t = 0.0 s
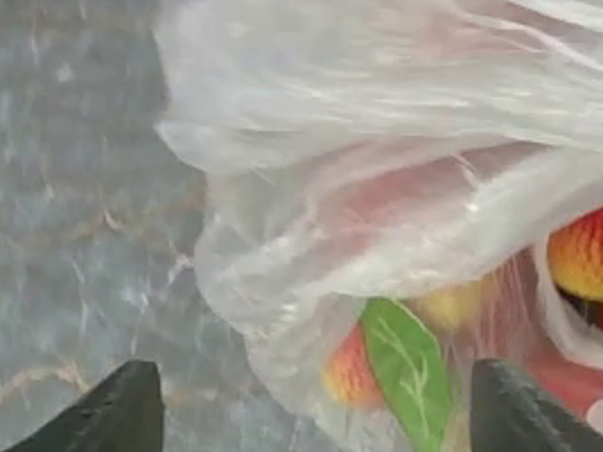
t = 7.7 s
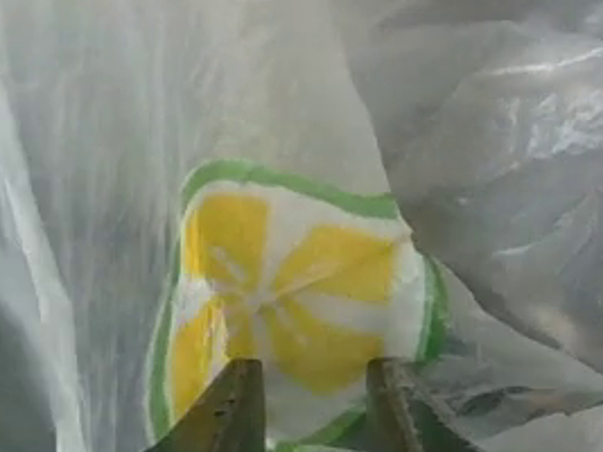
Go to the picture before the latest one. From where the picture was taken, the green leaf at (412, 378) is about 26.4 centimeters away.
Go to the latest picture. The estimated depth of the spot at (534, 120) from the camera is 15.0 centimeters.
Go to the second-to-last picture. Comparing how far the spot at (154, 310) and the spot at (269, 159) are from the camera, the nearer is the spot at (269, 159).
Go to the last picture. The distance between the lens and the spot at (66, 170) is 16.8 centimeters.
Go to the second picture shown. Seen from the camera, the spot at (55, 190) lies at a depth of 16.9 centimeters.
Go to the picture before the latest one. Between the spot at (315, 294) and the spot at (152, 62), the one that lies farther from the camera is the spot at (152, 62).
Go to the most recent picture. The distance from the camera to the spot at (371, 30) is 15.2 centimeters.
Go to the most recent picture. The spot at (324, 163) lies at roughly 15.1 centimeters from the camera.
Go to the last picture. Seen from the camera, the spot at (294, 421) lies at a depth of 15.1 centimeters.
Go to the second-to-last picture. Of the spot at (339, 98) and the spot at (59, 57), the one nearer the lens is the spot at (339, 98).
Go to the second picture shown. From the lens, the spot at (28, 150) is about 16.9 centimeters away.
